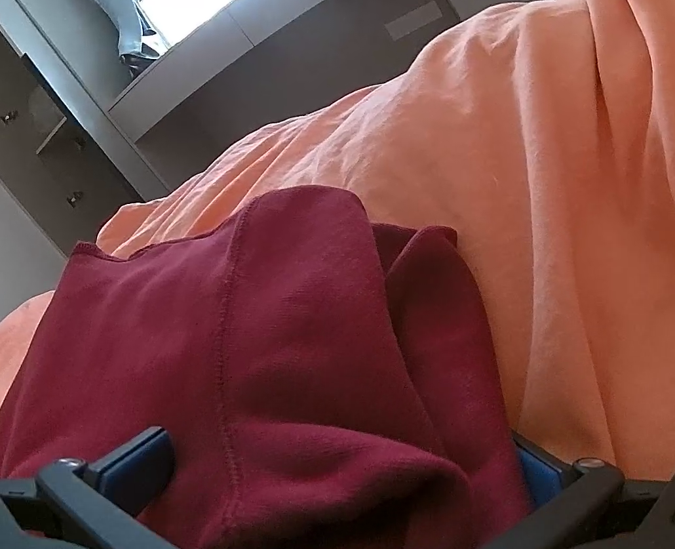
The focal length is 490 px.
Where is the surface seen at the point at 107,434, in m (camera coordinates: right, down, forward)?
(-0.074, 0.050, 0.138)

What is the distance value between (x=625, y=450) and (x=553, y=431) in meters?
0.024

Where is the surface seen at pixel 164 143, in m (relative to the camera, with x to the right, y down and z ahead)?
(-0.767, -0.597, 2.034)

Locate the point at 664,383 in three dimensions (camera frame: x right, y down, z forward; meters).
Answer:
(0.098, 0.030, 0.119)

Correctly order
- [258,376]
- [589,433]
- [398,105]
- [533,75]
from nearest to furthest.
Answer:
[589,433] → [258,376] → [533,75] → [398,105]

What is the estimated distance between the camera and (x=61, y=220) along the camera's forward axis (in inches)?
80.31

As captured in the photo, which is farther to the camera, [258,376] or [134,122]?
[134,122]

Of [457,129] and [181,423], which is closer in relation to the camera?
[181,423]

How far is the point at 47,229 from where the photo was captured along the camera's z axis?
1.955m

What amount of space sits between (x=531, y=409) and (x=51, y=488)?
134mm

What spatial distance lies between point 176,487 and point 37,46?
83.02 inches

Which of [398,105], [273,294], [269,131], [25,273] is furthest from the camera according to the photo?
[25,273]

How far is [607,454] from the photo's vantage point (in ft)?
0.379

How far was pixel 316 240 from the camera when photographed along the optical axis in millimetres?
193

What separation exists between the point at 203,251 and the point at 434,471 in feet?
0.464

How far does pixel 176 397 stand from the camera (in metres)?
0.139

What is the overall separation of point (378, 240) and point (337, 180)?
0.098m

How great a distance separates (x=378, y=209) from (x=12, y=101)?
248.4 cm

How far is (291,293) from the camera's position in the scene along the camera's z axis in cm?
17.2

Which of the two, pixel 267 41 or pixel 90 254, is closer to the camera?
pixel 90 254

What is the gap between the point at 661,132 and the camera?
14.9 centimetres

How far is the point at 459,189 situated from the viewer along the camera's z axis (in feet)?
0.716

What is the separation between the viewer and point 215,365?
0.529 ft
